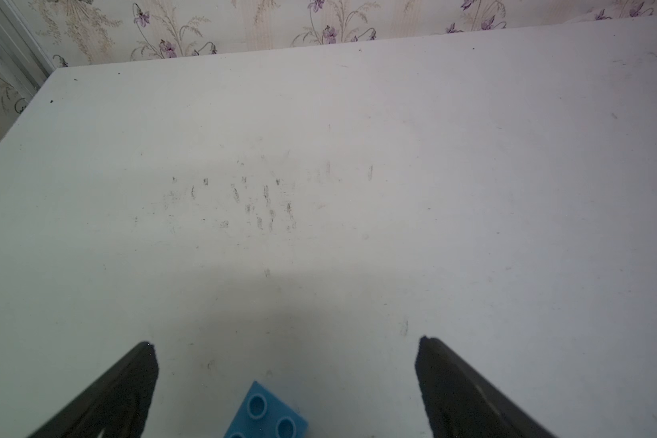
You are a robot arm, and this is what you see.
wrist-cam gripper alignment to the blue brick located at column 266, row 423 (centimeters; positive means right and up): [-1, -5]
